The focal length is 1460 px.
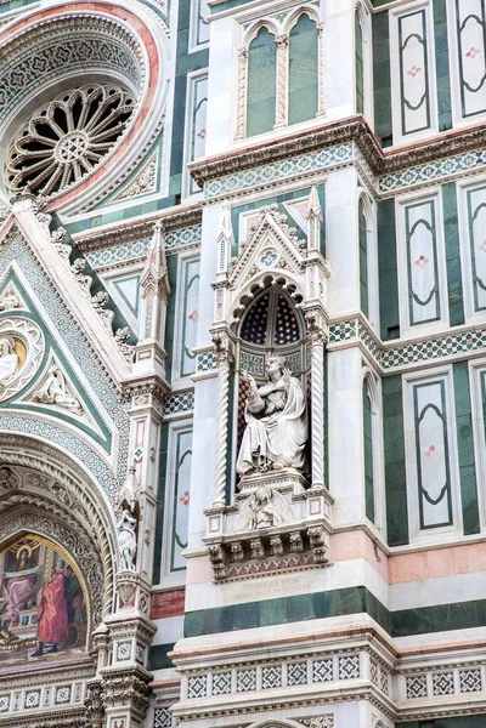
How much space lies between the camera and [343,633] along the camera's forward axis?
1380 cm

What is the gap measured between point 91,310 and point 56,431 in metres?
1.66

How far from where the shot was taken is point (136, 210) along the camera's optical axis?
19.2 meters

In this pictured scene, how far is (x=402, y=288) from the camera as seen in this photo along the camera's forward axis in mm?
16422

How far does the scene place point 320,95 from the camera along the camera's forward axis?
17266mm

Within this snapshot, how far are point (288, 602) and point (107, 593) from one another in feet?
9.10

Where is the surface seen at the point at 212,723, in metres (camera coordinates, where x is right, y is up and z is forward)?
(-0.30, -3.46, 14.06)

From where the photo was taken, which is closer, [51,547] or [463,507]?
[463,507]

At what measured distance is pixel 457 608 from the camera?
564 inches

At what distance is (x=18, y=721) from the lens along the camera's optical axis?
1631 centimetres

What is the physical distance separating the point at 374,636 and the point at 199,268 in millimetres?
5702

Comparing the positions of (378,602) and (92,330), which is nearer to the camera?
(378,602)

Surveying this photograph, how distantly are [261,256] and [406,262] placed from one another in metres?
1.66

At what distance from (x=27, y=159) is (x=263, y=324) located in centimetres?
695

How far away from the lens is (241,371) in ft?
52.3

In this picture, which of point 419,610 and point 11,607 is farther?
point 11,607

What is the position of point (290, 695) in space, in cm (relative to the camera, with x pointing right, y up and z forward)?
(45, -313, 1377)

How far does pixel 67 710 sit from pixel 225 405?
3.82 meters

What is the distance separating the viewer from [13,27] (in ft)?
72.8

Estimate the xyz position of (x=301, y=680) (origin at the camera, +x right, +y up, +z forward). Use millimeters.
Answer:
(560, -3005, 13891)

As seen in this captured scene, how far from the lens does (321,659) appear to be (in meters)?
13.9
